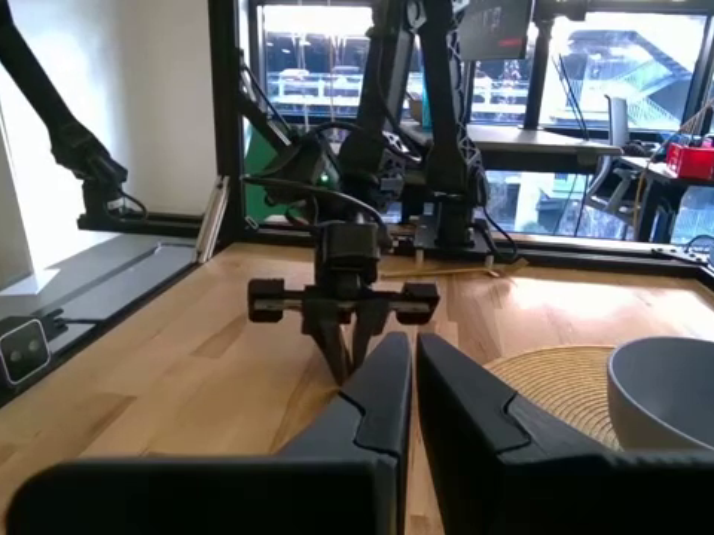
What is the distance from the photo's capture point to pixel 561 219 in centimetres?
311.3

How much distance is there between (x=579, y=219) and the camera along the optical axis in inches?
119.63

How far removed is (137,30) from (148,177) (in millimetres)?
916

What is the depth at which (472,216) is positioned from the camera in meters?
0.763

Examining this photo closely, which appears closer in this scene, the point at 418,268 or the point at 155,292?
the point at 155,292

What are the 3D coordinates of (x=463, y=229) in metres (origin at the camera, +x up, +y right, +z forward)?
(0.060, 0.167, 0.760)

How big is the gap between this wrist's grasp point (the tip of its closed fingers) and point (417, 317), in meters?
0.388

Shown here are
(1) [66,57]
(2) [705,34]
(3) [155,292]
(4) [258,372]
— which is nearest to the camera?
(4) [258,372]

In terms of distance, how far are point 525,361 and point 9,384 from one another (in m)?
0.440

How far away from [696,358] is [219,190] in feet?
2.106

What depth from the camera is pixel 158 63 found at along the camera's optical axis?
10.153 feet

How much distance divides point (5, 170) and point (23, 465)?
93.14 inches

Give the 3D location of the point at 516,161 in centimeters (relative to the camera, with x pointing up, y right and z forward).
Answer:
(24.2, 36.4, 109.3)

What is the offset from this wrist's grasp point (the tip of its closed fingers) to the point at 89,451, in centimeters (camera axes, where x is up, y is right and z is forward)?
(-10.7, -19.6, 22.5)

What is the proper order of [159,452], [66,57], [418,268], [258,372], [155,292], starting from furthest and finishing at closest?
1. [66,57]
2. [418,268]
3. [155,292]
4. [258,372]
5. [159,452]

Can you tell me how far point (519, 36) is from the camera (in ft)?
3.562

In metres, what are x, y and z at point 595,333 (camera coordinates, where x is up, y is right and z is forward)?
(-0.073, 0.265, 0.530)

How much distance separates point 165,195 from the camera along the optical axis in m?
3.369

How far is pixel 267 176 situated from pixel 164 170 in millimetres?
3160

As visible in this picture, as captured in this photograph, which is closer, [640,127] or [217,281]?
[217,281]

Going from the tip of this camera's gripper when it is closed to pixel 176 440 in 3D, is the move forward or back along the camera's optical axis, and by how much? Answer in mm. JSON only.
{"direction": "forward", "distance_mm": 238}

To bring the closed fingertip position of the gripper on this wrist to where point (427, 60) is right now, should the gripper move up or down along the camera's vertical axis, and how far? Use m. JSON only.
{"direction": "up", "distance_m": 0.285}

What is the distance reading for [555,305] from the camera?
601 millimetres

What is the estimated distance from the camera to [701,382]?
0.353 metres

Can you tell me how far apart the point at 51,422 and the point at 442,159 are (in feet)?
1.818

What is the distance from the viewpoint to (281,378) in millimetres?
427

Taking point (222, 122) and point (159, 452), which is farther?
point (222, 122)
